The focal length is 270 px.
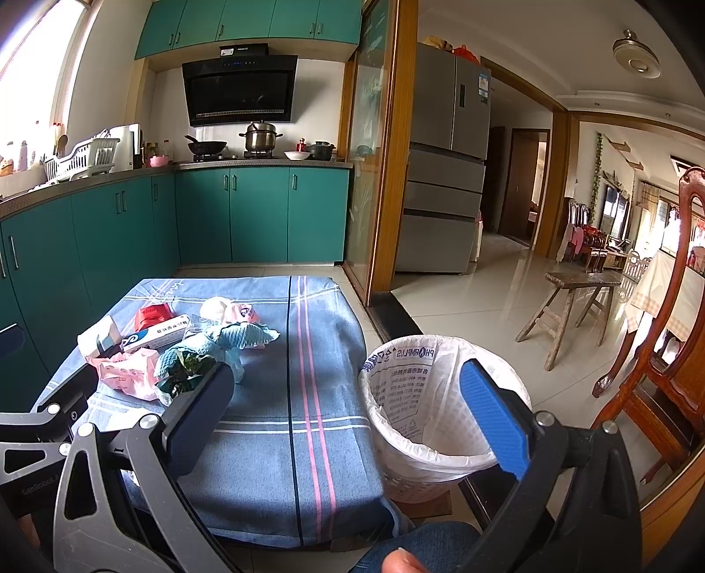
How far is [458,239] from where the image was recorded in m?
2.05

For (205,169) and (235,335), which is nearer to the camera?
(235,335)

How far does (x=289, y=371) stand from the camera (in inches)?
14.62

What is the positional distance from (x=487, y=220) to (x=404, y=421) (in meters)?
4.83

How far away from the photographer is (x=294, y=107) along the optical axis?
6.417 feet

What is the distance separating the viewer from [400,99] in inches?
47.59

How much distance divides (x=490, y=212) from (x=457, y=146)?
125.55 inches

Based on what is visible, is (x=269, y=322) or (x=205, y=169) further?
(x=205, y=169)

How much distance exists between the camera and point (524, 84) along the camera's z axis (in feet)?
7.23

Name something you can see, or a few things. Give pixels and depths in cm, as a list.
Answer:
- trash bin (423, 414): 53.4 cm

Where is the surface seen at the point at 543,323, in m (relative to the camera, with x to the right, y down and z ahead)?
(1.045, 0.202, 1.182)

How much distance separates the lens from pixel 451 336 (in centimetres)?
137.7

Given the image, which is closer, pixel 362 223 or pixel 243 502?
pixel 243 502

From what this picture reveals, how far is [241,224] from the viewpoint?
181.0 centimetres

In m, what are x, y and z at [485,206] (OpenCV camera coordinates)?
(2.515, -1.471, 4.417)

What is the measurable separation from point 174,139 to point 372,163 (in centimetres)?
179.6

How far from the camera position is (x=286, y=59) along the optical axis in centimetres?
144.6

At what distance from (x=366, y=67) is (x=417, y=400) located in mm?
1980
